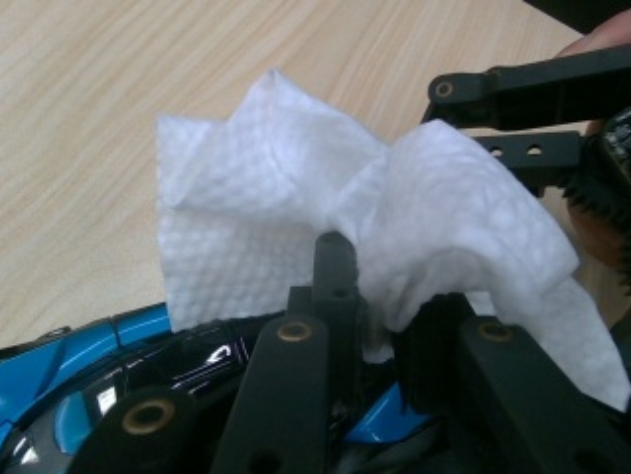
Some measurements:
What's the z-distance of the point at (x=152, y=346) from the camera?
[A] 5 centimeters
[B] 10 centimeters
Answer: B
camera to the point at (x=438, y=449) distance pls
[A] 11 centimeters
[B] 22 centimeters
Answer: A
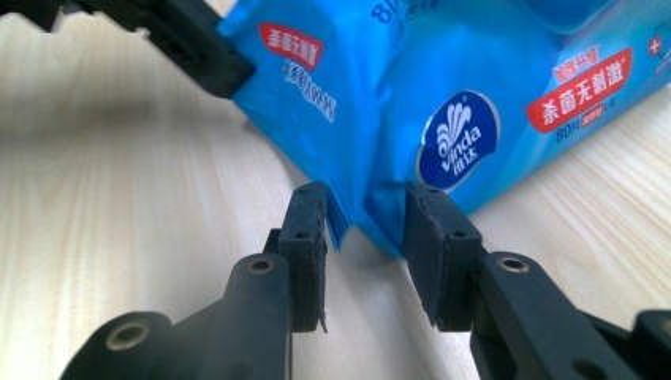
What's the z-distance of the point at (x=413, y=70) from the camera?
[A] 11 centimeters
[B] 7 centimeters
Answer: A
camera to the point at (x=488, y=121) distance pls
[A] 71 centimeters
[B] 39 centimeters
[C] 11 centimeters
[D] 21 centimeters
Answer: C
